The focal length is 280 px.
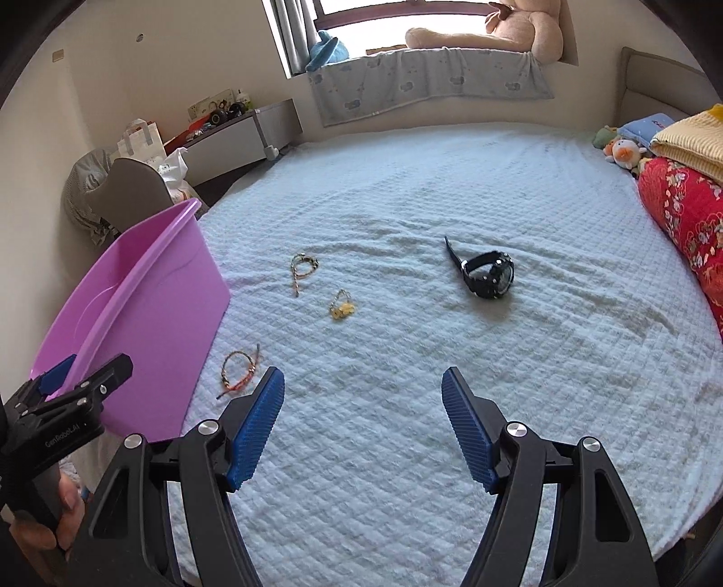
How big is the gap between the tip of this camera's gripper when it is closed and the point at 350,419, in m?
0.162

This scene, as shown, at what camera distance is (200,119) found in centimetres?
89.2

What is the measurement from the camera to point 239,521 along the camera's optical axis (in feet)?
0.659

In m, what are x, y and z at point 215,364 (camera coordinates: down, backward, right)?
(0.081, -0.356, -0.212)

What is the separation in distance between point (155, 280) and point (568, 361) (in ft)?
1.615

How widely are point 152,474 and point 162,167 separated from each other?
107.1cm

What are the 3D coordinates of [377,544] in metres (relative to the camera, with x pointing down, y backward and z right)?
(0.206, -0.177, 0.013)

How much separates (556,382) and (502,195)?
438 mm

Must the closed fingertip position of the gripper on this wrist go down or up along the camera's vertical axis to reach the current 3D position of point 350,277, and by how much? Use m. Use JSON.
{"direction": "up", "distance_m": 0.083}

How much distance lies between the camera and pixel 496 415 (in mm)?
81

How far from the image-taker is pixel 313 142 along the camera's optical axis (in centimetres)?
121.6

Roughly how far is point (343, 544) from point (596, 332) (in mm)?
371

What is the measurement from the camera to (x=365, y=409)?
0.275m

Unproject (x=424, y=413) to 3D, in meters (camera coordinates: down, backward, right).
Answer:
(0.104, -0.256, 0.061)

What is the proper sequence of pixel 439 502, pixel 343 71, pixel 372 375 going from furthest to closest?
1. pixel 343 71
2. pixel 372 375
3. pixel 439 502

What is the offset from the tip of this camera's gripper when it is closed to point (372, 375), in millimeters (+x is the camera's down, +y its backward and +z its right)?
(37, -171, 9)

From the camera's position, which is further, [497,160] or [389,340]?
[497,160]

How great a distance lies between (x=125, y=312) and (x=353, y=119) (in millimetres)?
1292

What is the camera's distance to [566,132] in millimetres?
848

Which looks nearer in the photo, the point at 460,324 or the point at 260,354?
the point at 460,324

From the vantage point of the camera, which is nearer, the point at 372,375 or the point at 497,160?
the point at 372,375

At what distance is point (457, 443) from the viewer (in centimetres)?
22.7

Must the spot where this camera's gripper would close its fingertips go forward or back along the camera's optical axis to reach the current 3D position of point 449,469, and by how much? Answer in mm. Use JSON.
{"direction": "forward", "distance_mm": 84}

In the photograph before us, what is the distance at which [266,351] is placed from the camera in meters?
0.354

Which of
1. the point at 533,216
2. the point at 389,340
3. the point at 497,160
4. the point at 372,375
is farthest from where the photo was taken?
the point at 497,160

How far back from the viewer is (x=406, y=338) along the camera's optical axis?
0.322 m

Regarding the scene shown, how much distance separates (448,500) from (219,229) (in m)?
0.777
